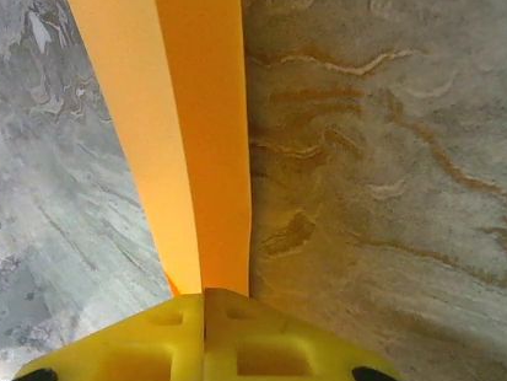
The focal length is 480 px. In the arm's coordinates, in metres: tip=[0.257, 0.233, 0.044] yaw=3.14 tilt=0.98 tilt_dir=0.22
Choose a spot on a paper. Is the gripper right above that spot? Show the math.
Paper: at (155, 4)
Going straight down, the gripper lands at: (313, 247)
Gap right in the image: about -0.038 m
Gap up in the image: about 0.048 m
Image right, in the arm's axes = (cos(yaw), sin(yaw)) = (cos(3.14), sin(3.14)) = (-1.000, 0.002)
Image up, in the arm's axes = (-sin(yaw), cos(yaw)) = (-0.002, -1.000)
Move = gap right * image right + gap up * image up = -0.038 * (-1.000, 0.002) + 0.048 * (-0.002, -1.000) = (0.038, -0.048) m
New position = tip + move = (0.257, 0.233) + (0.038, -0.048) = (0.295, 0.185) m
Distance to move = sqrt(0.038^2 + (-0.048)^2) = 0.061 m
Lined up (within 0.02 m)? 0.061 >= 0.02, so no
